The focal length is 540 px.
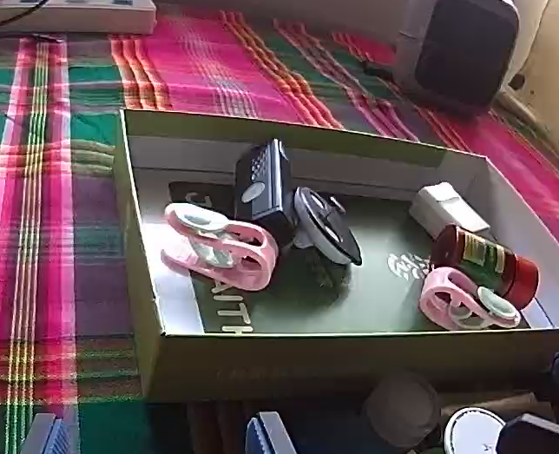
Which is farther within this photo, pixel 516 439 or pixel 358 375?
pixel 358 375

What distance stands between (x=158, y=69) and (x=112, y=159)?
5.72 inches

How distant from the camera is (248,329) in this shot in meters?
0.21

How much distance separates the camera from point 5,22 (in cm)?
38.7

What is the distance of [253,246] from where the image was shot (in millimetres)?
217

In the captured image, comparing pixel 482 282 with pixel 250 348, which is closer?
pixel 250 348

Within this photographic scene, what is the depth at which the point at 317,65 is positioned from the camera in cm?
51.2

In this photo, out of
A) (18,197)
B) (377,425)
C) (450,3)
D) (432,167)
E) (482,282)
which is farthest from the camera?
(450,3)

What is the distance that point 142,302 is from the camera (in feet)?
0.59

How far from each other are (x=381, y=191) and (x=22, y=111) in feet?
0.74

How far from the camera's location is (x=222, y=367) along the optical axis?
166 mm

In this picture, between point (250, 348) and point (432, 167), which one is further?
point (432, 167)

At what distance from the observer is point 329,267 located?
25.7 cm

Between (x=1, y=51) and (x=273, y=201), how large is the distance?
0.28 metres

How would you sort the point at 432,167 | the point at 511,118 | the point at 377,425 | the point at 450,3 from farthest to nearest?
the point at 511,118, the point at 450,3, the point at 432,167, the point at 377,425

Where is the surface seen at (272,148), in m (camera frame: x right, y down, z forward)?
(-0.003, -0.041, 0.277)

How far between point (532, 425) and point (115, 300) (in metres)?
0.16

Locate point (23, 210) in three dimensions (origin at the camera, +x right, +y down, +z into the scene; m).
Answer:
(-0.118, -0.010, 0.229)

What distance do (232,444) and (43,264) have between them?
108 millimetres

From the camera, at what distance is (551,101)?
0.72 meters

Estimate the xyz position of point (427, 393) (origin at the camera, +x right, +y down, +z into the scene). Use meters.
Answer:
(0.059, 0.061, 0.194)

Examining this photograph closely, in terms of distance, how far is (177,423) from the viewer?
0.556 feet

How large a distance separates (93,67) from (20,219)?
18.7cm
